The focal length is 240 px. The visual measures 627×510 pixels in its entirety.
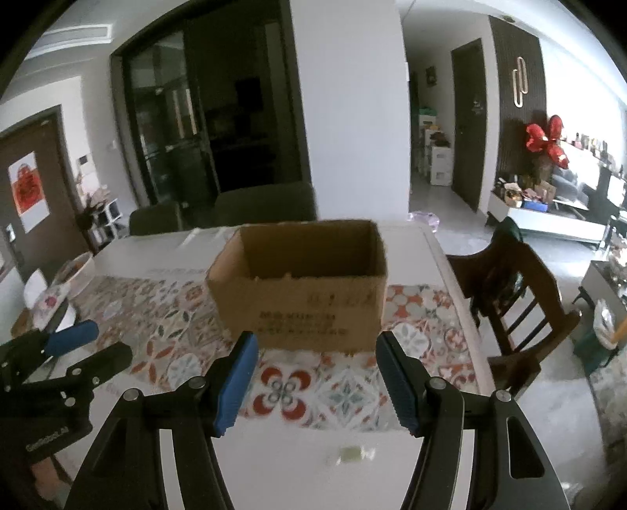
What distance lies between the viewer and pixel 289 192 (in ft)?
2.454

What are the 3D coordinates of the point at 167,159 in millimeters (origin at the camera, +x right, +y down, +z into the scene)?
(-1189, -874, 1500)

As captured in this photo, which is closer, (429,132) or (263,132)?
(263,132)

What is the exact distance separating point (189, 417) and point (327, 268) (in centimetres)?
38.3

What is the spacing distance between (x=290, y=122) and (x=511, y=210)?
189.7 centimetres

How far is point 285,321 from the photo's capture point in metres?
0.320

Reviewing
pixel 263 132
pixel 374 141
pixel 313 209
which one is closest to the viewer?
pixel 313 209

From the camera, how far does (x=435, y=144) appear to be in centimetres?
284.1

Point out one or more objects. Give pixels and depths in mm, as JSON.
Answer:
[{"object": "cardboard box", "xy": [302, 286], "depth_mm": 275}]

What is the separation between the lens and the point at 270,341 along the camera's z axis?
35.5 cm

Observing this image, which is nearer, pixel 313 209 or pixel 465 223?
pixel 313 209

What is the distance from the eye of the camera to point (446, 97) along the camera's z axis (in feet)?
7.994

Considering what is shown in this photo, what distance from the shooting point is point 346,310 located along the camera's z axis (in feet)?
0.961

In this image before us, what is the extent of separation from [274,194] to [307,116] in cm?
73.2

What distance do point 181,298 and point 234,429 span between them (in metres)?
0.344

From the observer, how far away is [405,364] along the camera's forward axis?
3.37 inches

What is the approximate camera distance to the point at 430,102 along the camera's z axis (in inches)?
117.31

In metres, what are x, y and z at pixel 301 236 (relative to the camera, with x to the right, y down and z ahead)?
(-0.026, -0.056, 0.398)
